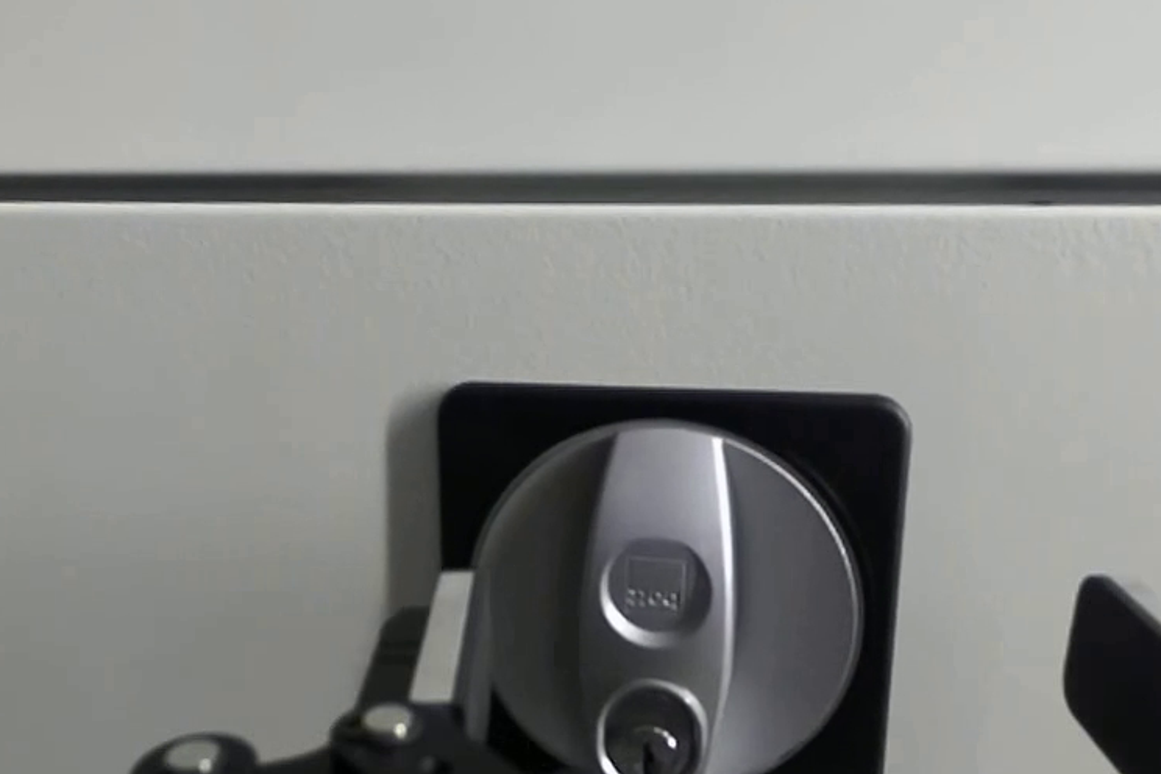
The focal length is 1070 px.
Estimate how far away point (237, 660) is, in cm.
24.2
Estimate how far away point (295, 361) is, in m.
0.227
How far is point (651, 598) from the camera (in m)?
0.208
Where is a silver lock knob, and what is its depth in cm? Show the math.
Location: (673, 610)
Edges: (490, 520), (842, 696)
Size in the image = √((842 − 490)² + (696 − 520)²) = 394 px
Physical size ≈ 7.9 cm
Distance from the camera = focal length × physical size ÷ size in the image = 1070 × 7.9 ÷ 394 = 21.5 cm
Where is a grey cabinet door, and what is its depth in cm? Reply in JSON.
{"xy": [95, 447], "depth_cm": 23.8}
